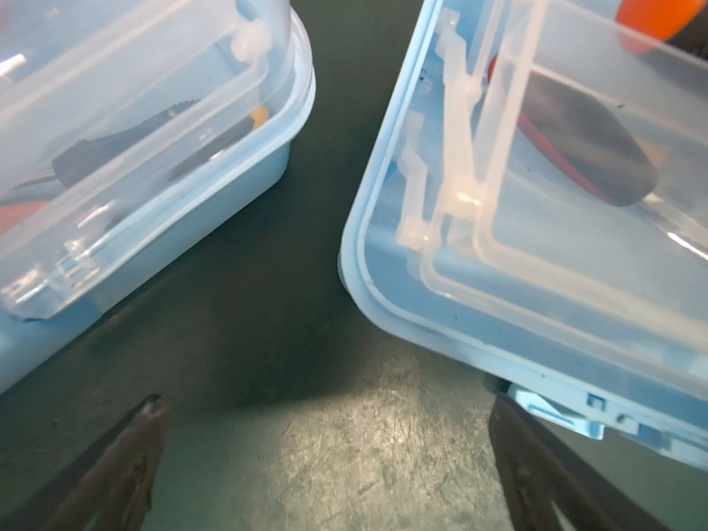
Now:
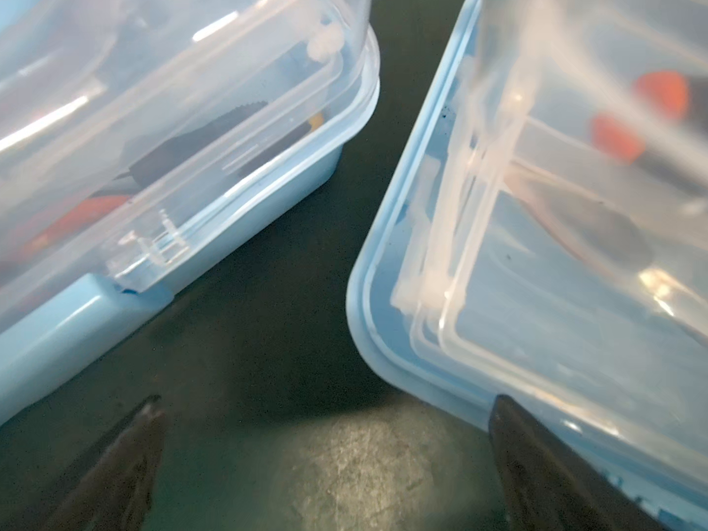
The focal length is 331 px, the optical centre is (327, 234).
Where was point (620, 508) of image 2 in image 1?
on the gripper
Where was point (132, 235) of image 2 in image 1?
[30, 258]
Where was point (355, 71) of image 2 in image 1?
[285, 67]
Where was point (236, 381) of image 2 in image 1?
[182, 394]
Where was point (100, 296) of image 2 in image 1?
out of view
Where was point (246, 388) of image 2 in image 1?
[193, 401]
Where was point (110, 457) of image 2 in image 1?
on the gripper
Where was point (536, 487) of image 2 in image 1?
on the gripper
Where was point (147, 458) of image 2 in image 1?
on the gripper
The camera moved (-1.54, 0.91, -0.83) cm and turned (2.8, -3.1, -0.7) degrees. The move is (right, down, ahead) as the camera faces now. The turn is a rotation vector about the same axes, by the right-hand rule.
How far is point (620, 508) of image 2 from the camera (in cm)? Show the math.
In image 1: it moves with the camera, so can't triangulate
Depth ≈ 6.0 cm
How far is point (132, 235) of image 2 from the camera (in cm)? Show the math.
In image 1: (30, 258)
Lens distortion: small
Without the rotation = (30, 258) rotated by (-2.8, 3.1, 0.7) degrees = (59, 269)
Shift in x = 59 - 132 = -73 px
Pixels from centre = 59 - 327 = -268 px
Depth = (focal length × move right - pixels from centre × move ahead) / shift = (331 × (-1.54) - (-268) × (-0.83)) / (-73) = (-509.74 - 222.44) / (-73) = -732.18 / (-73) = 10.0 cm
